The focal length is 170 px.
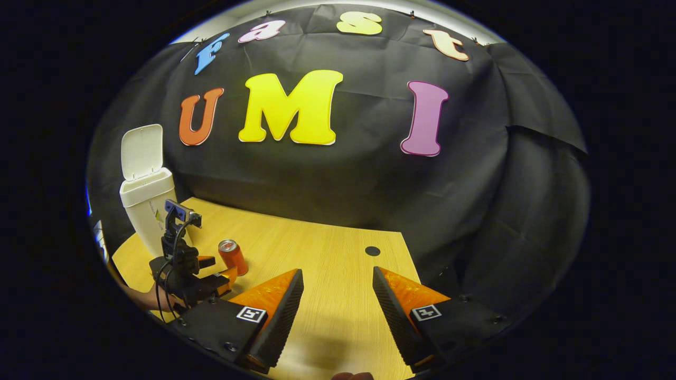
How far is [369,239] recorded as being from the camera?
0.604 meters

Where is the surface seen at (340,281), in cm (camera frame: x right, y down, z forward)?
(0.7, 26.6, 40.8)

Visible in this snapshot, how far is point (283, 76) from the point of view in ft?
1.390

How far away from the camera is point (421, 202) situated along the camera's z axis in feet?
1.884

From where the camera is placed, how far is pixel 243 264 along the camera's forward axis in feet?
1.184

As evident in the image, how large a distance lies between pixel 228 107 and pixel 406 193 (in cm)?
76.3

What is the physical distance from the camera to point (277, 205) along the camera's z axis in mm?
633

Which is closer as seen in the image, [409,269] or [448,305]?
[448,305]

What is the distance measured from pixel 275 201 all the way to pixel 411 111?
60.8 cm

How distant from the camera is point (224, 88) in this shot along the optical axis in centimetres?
42.5

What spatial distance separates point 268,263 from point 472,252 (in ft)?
2.705

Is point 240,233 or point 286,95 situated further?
point 240,233

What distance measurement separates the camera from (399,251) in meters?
0.539

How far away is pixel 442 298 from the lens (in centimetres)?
7.5

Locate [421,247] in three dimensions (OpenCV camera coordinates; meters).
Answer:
(0.373, 0.264, 0.658)

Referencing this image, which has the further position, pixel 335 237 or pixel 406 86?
pixel 335 237

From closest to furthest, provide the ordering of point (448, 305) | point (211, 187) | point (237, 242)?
point (448, 305), point (237, 242), point (211, 187)

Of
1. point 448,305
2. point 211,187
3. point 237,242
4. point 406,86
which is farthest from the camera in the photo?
point 211,187

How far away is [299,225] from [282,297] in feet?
1.872

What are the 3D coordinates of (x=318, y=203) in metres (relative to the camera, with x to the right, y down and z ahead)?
(-0.072, 0.037, 0.615)

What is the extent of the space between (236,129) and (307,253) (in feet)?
1.827

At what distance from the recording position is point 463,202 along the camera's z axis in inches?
21.53

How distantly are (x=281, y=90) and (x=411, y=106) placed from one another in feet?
1.412
